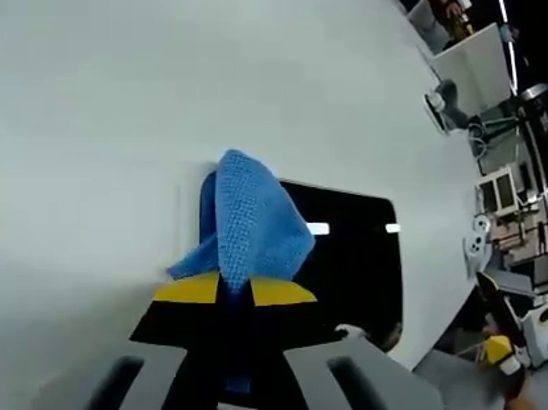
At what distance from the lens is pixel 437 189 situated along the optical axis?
18.54 inches

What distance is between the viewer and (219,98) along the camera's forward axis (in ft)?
0.556

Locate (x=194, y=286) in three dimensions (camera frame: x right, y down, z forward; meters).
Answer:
(-0.029, 0.032, 0.101)

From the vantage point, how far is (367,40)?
1.365ft

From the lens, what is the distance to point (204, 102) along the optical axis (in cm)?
16.1

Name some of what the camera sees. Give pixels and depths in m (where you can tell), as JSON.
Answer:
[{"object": "blue cleaning cloth", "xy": [250, 219], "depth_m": 0.133}, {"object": "white table", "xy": [33, 112], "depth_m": 0.091}, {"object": "dark rectangular mirror", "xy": [355, 245]}]

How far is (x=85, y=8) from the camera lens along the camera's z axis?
11.1cm

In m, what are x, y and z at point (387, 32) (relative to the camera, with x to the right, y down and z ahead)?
(0.304, -0.409, 0.561)

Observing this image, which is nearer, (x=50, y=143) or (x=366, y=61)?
(x=50, y=143)

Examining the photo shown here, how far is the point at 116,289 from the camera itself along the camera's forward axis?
10.9 centimetres

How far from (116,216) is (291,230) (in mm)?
95

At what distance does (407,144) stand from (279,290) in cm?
37.5

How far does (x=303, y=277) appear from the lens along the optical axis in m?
0.185

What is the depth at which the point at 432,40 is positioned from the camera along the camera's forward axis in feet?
3.921

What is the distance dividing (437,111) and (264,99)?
601 millimetres

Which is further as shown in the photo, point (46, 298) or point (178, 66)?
point (178, 66)

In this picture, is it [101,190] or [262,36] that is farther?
[262,36]

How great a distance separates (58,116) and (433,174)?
0.554 meters
